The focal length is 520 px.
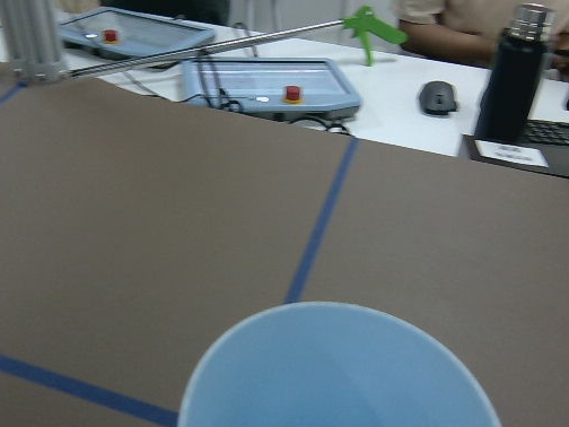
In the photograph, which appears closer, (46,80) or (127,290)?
(127,290)

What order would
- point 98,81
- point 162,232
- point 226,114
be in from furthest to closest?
point 98,81, point 226,114, point 162,232

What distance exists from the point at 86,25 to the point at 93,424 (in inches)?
39.35

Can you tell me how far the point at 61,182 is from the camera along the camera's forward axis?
474mm

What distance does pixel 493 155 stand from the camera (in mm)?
665

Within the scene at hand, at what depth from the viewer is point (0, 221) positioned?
41.9 cm

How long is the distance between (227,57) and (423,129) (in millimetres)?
414

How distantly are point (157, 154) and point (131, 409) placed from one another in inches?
11.75

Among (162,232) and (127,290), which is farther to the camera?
(162,232)

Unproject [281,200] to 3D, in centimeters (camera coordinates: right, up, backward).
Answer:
(-0.3, 1.2, -48.2)

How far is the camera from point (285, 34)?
1.038 meters

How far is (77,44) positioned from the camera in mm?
1043

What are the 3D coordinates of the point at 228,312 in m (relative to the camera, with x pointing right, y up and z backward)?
(-0.039, -0.068, -0.360)

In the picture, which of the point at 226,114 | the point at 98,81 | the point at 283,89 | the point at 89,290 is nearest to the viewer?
the point at 89,290

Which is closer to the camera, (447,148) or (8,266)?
(8,266)

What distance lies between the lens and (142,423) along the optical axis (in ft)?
0.938

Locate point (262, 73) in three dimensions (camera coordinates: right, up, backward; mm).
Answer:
(-40, 254, -948)

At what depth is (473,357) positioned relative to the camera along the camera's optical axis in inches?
13.62

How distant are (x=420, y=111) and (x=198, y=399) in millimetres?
857

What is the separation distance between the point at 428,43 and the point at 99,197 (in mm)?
932

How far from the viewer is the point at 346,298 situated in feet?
1.254

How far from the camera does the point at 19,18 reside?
0.607 m

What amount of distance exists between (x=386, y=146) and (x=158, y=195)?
26.6 cm
